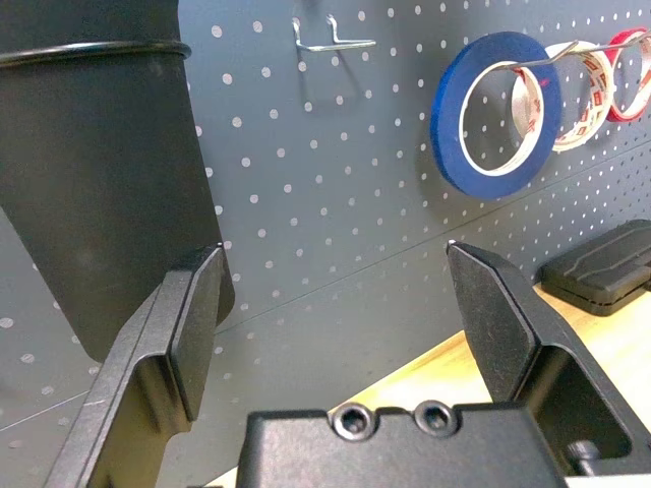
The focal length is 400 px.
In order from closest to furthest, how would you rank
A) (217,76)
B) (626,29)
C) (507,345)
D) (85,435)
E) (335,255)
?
(85,435)
(507,345)
(217,76)
(335,255)
(626,29)

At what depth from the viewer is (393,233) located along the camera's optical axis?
12.16 inches

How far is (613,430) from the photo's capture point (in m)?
0.07

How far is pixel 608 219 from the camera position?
1.626 feet

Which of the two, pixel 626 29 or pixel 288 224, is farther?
pixel 626 29

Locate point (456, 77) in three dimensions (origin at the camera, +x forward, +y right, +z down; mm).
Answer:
(274, 93, -117)

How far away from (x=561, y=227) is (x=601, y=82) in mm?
152

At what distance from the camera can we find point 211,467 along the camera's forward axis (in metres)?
0.30

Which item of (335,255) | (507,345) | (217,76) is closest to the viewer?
(507,345)

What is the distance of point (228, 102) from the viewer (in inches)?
8.36

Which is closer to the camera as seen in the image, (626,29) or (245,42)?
(245,42)

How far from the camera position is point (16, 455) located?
223 millimetres

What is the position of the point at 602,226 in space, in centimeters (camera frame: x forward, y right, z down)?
(49.4, 35.3, -2.6)

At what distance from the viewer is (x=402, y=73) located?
0.26 meters

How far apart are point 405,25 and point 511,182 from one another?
167 mm

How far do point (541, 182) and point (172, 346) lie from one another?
407 millimetres

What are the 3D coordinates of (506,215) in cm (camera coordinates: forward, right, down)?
(37.9, 17.6, -3.0)

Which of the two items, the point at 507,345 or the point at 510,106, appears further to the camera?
the point at 510,106

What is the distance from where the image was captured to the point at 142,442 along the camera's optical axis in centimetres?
7.9

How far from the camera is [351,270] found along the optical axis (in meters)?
0.30

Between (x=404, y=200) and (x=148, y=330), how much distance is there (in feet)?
0.81

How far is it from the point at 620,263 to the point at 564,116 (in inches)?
7.43

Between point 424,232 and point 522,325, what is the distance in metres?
0.25
